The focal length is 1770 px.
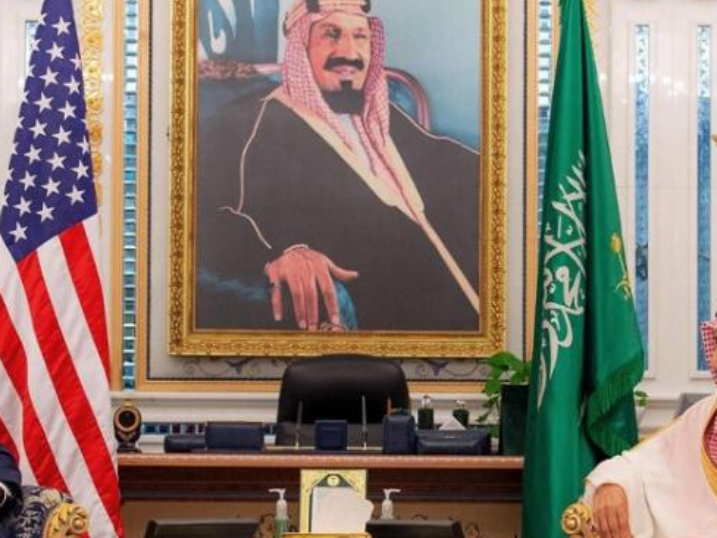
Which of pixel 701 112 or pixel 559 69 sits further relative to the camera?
pixel 701 112

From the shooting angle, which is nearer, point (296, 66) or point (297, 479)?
point (297, 479)

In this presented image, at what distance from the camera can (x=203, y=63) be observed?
7.79 m

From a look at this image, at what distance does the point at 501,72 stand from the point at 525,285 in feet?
3.10

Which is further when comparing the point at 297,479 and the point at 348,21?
the point at 348,21

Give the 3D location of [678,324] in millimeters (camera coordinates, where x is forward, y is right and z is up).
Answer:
(7748, 1397, -241)

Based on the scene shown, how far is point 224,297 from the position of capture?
7.77m

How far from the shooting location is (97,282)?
6226mm

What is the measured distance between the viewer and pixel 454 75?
7814 millimetres

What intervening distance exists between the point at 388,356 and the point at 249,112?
1240mm

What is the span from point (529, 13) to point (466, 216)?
3.09ft

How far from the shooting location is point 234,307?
777 centimetres

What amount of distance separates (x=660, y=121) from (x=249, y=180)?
182 centimetres

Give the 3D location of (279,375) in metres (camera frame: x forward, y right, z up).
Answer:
(7.78, -0.35, -0.47)

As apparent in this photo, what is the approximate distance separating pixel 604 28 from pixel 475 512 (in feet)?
8.25

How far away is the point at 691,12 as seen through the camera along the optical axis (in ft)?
25.6

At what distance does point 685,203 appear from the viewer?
7753mm

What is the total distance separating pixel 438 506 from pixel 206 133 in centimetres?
233

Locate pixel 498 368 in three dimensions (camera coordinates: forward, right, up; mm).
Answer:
(7278, 577, -408)

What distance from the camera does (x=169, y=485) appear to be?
6.20 meters

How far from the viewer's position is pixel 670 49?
778cm
